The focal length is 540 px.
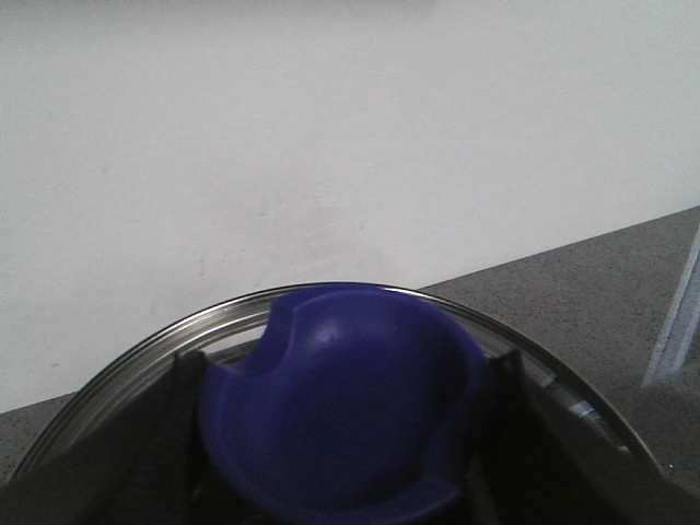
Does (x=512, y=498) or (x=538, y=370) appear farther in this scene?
(x=538, y=370)

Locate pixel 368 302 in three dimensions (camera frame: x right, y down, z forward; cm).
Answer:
(0.4, 1.5, 12.9)

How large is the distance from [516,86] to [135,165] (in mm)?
289

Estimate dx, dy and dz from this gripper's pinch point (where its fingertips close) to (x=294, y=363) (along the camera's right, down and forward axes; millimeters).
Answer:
(-12, -6, 1)

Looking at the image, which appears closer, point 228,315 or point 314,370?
point 314,370

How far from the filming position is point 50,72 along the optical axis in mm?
283

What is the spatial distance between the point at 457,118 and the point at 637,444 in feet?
0.995

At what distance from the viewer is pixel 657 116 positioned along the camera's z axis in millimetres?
510

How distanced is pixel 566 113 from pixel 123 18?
13.72 inches

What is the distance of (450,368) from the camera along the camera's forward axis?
0.116 metres

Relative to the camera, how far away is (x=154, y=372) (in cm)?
17.0

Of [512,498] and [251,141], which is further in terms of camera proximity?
[251,141]

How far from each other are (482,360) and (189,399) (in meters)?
0.059

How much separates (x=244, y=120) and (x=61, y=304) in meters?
0.164

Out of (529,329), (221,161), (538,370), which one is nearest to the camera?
(538,370)

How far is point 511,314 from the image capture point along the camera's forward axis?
0.438 meters

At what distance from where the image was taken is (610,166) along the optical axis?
51.5 centimetres

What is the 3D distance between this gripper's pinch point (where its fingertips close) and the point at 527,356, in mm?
87

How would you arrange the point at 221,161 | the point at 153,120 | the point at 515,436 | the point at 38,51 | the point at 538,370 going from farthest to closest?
the point at 221,161
the point at 153,120
the point at 38,51
the point at 538,370
the point at 515,436

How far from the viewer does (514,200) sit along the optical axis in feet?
1.581

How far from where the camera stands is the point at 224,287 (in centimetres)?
39.4

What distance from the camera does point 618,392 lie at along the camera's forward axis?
0.371 metres

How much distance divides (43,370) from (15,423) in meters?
0.035

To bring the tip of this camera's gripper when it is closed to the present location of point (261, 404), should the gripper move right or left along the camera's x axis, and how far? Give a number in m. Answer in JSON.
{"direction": "left", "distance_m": 0.017}

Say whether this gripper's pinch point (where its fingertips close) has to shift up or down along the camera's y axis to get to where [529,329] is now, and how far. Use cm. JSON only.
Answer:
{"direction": "down", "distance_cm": 3.7}

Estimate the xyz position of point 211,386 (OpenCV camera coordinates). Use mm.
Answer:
(-27, 28, 103)

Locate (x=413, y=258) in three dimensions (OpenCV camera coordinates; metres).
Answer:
(0.055, 0.015, 0.465)
